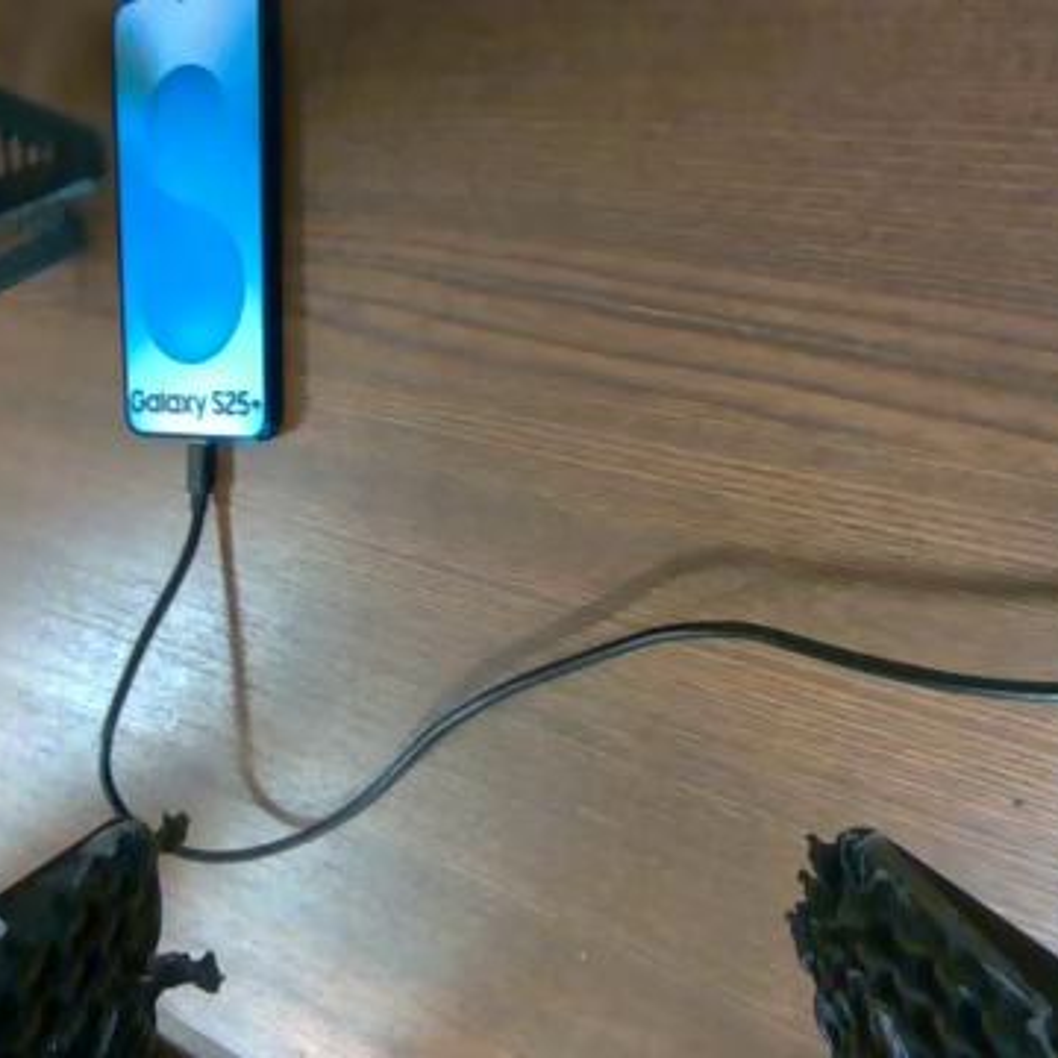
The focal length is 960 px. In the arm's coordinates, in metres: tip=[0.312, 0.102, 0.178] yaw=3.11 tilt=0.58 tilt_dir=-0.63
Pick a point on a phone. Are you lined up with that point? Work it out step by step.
Phone: at (198, 45)
Spot straight below the gripper: (811, 584)
Offset right in the picture: about -0.212 m
Offset up in the picture: about 0.173 m
Picture right, in the arm's axes = (cos(yaw), sin(yaw)) = (cos(3.11), sin(3.11)) = (-1.000, 0.032)
Picture up, in the arm's axes = (-sin(yaw), cos(yaw)) = (-0.032, -1.000)
Move = offset right * picture right + offset up * picture up = -0.212 * (-1.000, 0.032) + 0.173 * (-0.032, -1.000) = (0.206, -0.180) m
Goal = tip + move = (0.312, 0.102) + (0.206, -0.180) = (0.518, -0.078) m
Distance to move = sqrt(0.206^2 + (-0.180)^2) = 0.274 m
Lined up (within 0.02 m)? 0.274 >= 0.02, so no
